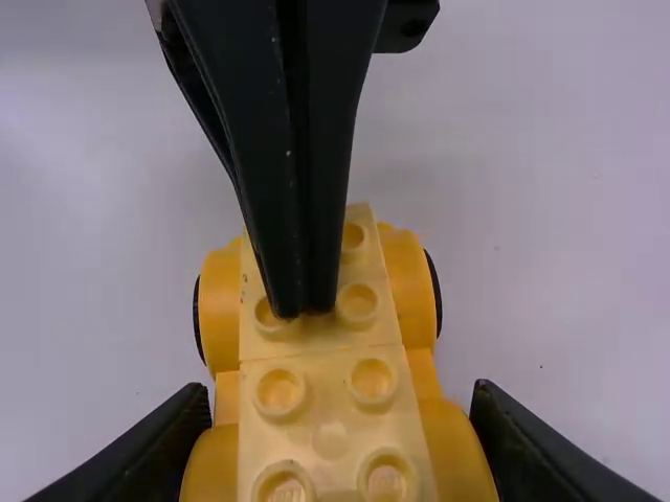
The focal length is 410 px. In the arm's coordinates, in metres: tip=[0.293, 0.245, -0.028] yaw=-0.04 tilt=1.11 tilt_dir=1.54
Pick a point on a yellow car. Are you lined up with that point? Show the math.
Yellow car: pixel (330, 419)
Where the gripper would land, going straight down: (339, 406)
Gap right in the picture ≈ -0.001 m
Gap up in the picture ≈ -0.008 m
Picture right, in the arm's axes = (cos(yaw), sin(yaw)) = (cos(-0.04), sin(-0.04)) = (0.999, -0.040)
Picture up, in the arm's axes = (-sin(yaw), cos(yaw)) = (0.040, 0.999)
Move = gap right × picture right + gap up × picture up = -0.001 × (0.999, -0.040) + (-0.008) × (0.040, 0.999) = (-0.001, -0.008) m
Target = tip + move = (0.293, 0.245) + (-0.001, -0.008) = (0.292, 0.237) m
Distance to move = √((-0.001)² + (-0.008)²) = 0.008 m
Lined up (within 0.02 m)? 0.008 < 0.02, so yes
